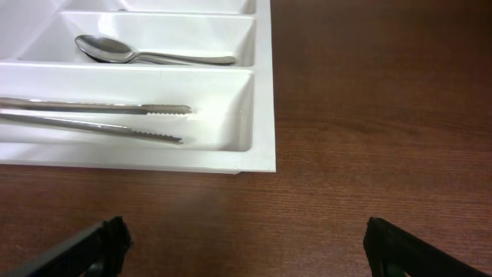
The gap between the jaw tips and the spoon @ (104, 49) is about 297 mm.
Depth-wise, along the approach, the utensil @ (115, 130) lies in front of the fingers by 153 mm.
For alignment with the utensil @ (115, 130), the direction of travel is left.
